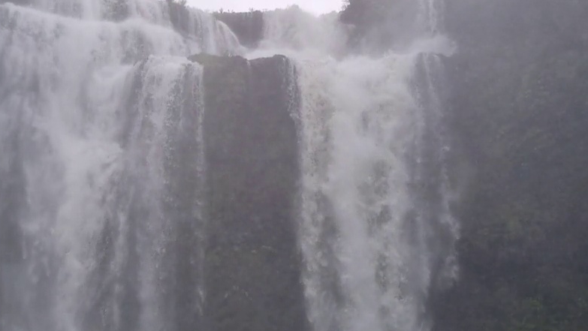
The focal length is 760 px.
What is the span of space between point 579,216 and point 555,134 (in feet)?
6.66

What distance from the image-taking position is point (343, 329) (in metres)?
17.4

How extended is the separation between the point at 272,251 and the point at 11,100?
7.90m

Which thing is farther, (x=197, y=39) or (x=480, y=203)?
(x=197, y=39)

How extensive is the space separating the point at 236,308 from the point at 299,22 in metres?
11.9

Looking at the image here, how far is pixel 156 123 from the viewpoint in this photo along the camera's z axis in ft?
62.0

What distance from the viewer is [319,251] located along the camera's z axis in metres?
18.0

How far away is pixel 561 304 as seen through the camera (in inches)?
658

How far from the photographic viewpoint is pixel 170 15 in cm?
2410

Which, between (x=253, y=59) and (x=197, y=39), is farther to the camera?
(x=197, y=39)

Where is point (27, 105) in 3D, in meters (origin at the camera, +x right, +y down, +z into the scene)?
(-6.93, -1.56, 19.32)

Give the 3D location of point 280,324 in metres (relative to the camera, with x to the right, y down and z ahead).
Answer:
(-0.32, 3.59, 17.32)

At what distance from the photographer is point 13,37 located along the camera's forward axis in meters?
19.6

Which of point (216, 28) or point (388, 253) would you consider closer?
point (388, 253)

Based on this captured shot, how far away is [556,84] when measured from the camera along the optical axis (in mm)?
18573

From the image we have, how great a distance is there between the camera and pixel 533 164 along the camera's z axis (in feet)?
59.4

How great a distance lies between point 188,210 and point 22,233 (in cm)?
408

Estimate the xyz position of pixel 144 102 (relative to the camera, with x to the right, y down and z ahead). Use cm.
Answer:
(-379, -160, 1907)

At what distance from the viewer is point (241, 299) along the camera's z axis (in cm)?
1738

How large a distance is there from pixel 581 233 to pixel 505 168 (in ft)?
7.40

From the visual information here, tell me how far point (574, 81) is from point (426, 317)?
21.3 ft
